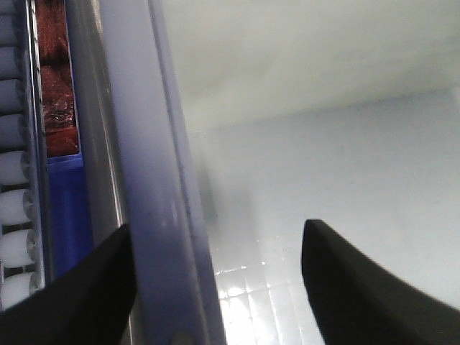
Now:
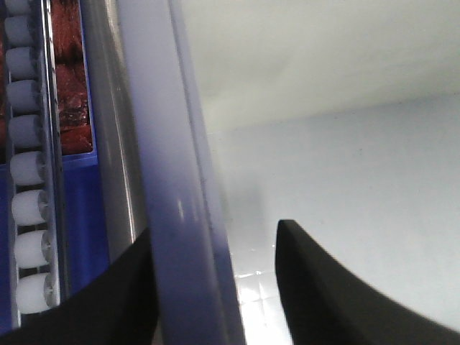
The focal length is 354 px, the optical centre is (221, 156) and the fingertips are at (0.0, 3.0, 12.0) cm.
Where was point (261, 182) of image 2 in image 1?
[247, 180]
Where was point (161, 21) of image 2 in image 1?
[140, 20]
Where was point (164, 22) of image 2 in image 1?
[143, 20]
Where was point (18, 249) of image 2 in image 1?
[3, 249]
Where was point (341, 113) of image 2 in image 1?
[323, 112]
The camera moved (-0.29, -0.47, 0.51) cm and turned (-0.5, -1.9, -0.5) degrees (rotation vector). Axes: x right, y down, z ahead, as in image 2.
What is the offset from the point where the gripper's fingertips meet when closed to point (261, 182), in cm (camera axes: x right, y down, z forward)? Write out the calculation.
In image 1: (247, 180)
Lens distortion: small
Without the rotation = (247, 180) rotated by (0.5, 1.9, 0.5) degrees = (259, 177)
Parallax in y = 177 - 182 = -5 px, too small to triangulate
Depth ~ 30.1 cm
Right of the camera = (x - centre x) * depth / focal length = (261 - 221) * 30.1 / 354 = 3.4 cm
Down from the camera = (y - centre y) * depth / focal length = (182 - 156) * 30.1 / 354 = 2.2 cm
Offset = (right, down, depth) - fingertips = (3.4, 2.2, 30.1) - (0.0, 3.0, 12.0) = (3.4, -0.8, 18.1) cm
Would the fingertips close on that exact spot? no
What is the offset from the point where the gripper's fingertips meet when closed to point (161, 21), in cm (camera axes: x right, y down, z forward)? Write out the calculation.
In image 1: (140, 20)
Lens distortion: small
Without the rotation = (140, 20) rotated by (0.5, 1.9, 0.5) degrees = (153, 17)
Parallax in x = 153 - 161 = -8 px, too small to triangulate
Depth ~ 10.2 cm
Right of the camera = (x - centre x) * depth / focal length = (161 - 221) * 10.2 / 354 = -1.7 cm
Down from the camera = (y - centre y) * depth / focal length = (21 - 156) * 10.2 / 354 = -3.9 cm
Offset = (right, down, depth) - fingertips = (-1.7, -3.9, 10.2) - (0.0, 3.0, 12.0) = (-1.7, -6.9, -1.8) cm
Would the fingertips close on that exact spot? no
